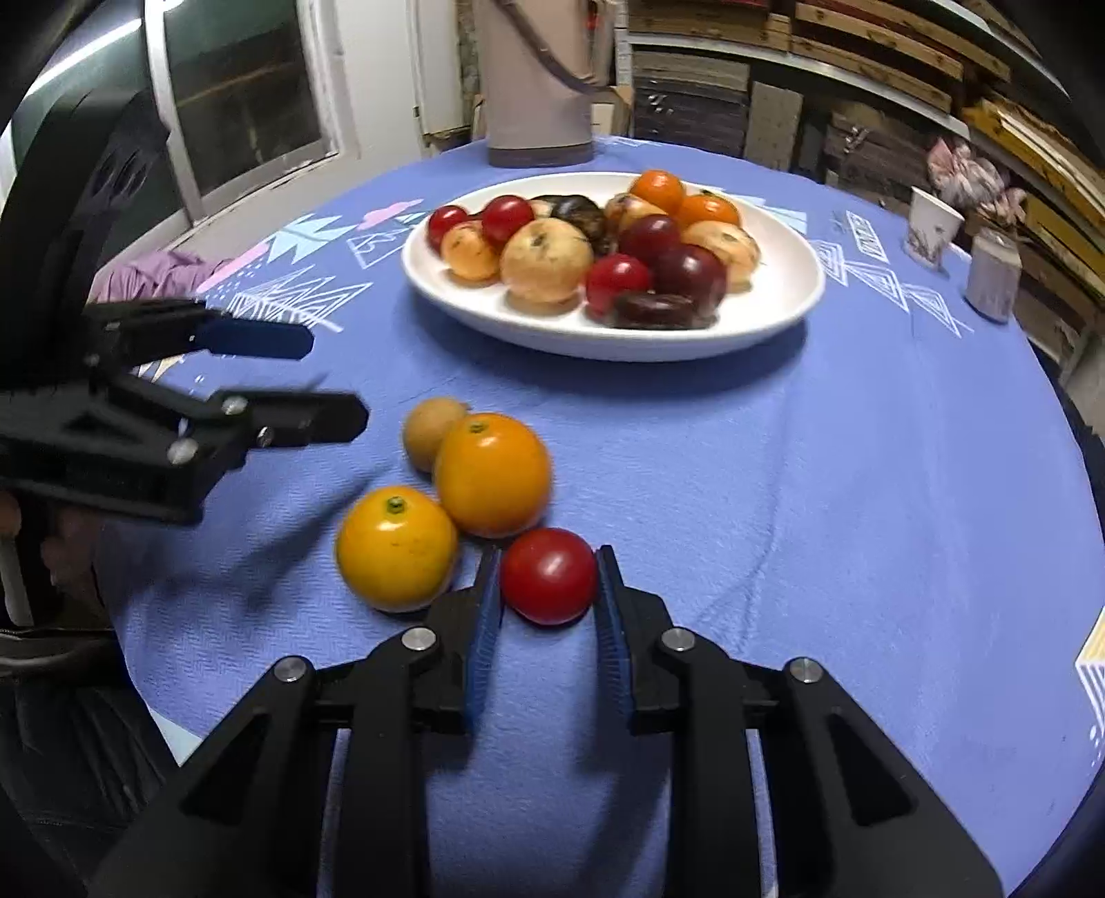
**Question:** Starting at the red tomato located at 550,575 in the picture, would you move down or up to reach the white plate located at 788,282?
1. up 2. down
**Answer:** 1

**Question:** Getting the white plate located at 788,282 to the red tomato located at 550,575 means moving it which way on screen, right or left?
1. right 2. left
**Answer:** 2

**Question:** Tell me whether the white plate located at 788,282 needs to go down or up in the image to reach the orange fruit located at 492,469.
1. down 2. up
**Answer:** 1

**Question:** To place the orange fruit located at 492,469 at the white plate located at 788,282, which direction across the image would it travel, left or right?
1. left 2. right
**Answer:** 2

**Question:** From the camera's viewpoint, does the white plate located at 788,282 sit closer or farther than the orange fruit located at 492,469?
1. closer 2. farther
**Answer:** 2

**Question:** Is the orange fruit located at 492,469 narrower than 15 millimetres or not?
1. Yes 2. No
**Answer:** 2

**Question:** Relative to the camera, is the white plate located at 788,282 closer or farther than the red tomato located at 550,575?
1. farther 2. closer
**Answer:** 1

